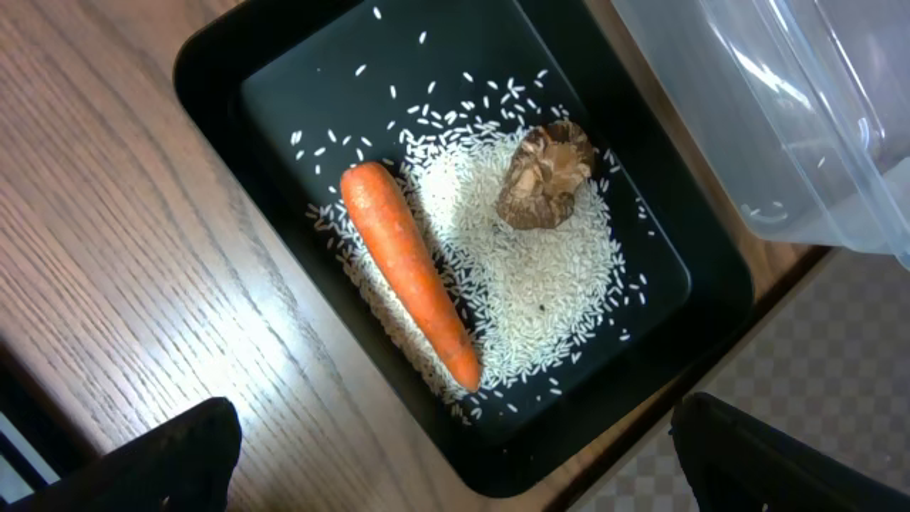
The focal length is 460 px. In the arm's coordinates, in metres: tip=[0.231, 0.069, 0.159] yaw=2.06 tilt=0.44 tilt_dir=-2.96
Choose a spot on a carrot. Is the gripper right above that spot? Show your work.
Carrot: at (374, 199)
Going straight down, the gripper lands at: (416, 309)
Offset right in the image ≈ -0.021 m
Offset up in the image ≈ 0.056 m
Image right, in the arm's axes = (cos(yaw), sin(yaw)) = (cos(2.06), sin(2.06)) = (-0.470, 0.883)
Image up, in the arm's axes = (-sin(yaw), cos(yaw)) = (-0.883, -0.470)
Move = offset right × image right + offset up × image up = -0.021 × (-0.470, 0.883) + 0.056 × (-0.883, -0.470) = (-0.040, -0.045) m
Target = tip + move = (0.231, 0.069) + (-0.040, -0.045) = (0.191, 0.024) m
Distance to move = √((-0.040)² + (-0.045)²) = 0.060 m
Lined up (within 0.02 m)? 0.060 ≥ 0.02, so no
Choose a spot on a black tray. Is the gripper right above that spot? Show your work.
Black tray: at (266, 83)
Going straight down, the gripper lands at: (416, 309)
Offset right in the image ≈ -0.080 m
Offset up in the image ≈ 0.120 m
Image right, in the arm's axes = (cos(yaw), sin(yaw)) = (cos(2.06), sin(2.06)) = (-0.470, 0.883)
Image up, in the arm's axes = (-sin(yaw), cos(yaw)) = (-0.883, -0.470)
Move = offset right × image right + offset up × image up = -0.080 × (-0.470, 0.883) + 0.120 × (-0.883, -0.470) = (-0.068, -0.127) m
Target = tip + move = (0.231, 0.069) + (-0.068, -0.127) = (0.163, -0.058) m
Distance to move = √((-0.068)² + (-0.127)²) = 0.144 m
Lined up (within 0.02 m)? 0.144 ≥ 0.02, so no
